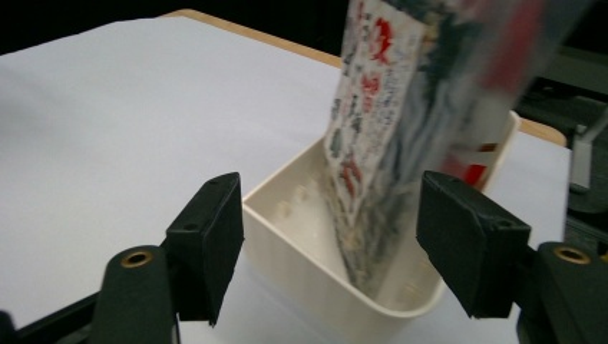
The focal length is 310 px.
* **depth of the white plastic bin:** 21.7 cm.
